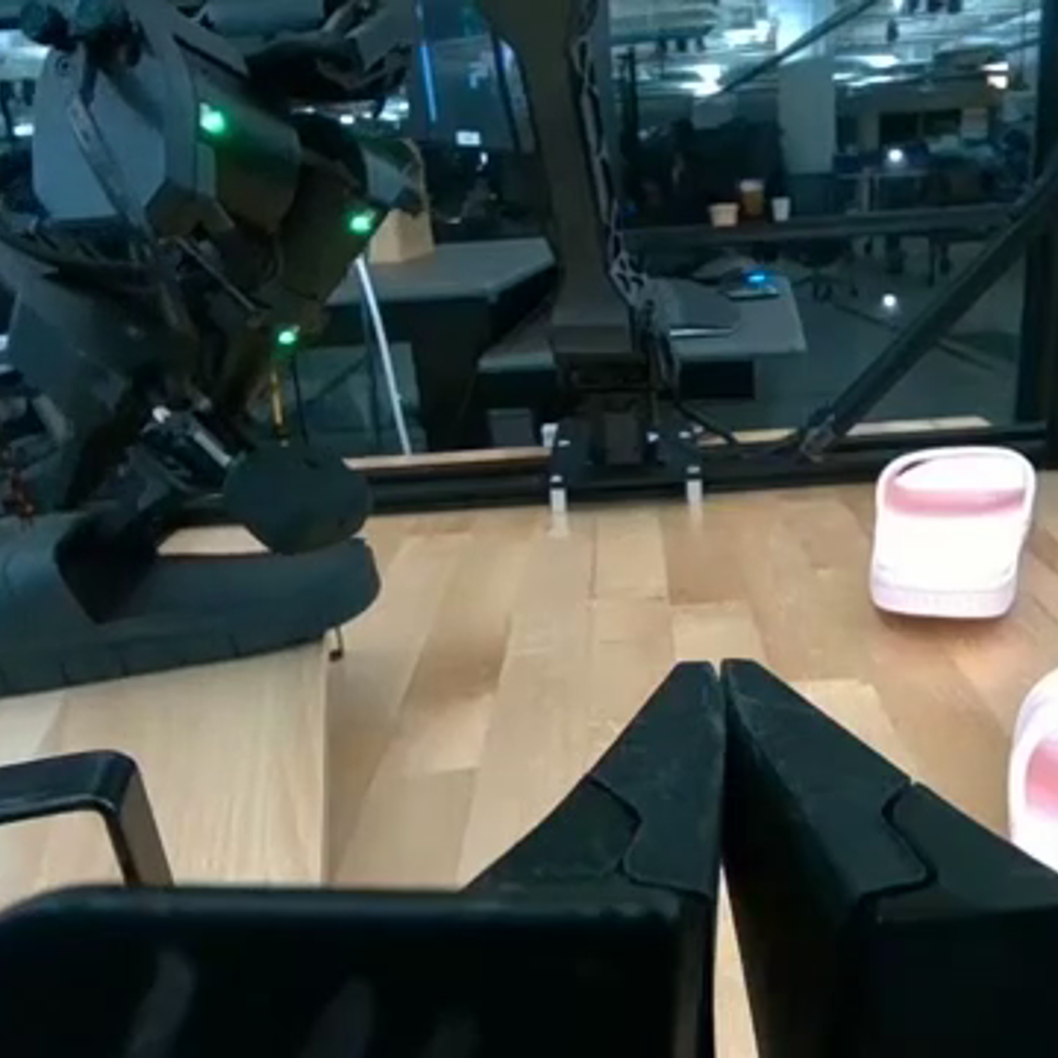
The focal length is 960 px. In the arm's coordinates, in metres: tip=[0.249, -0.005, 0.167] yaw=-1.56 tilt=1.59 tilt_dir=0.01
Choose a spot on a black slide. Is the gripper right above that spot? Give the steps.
Black slide: pixel (80, 612)
Going straight down, the gripper lands: below the image
Offset right in the image ≈ -0.249 m
Offset up in the image ≈ 0.271 m
Image right, in the arm's axes = (cos(yaw), sin(yaw)) = (cos(-1.56), sin(-1.56)) = (0.011, -1.000)
Image up, in the arm's axes = (-sin(yaw), cos(yaw)) = (1.000, 0.011)
Move = offset right × image right + offset up × image up = -0.249 × (0.011, -1.000) + 0.271 × (1.000, 0.011) = (0.268, 0.252) m
Target = tip + move = (0.249, -0.005) + (0.268, 0.252) = (0.517, 0.247) m
Distance to move = √(0.268² + 0.252²) = 0.368 m
Lined up (within 0.02 m)? 0.368 ≥ 0.02, so no
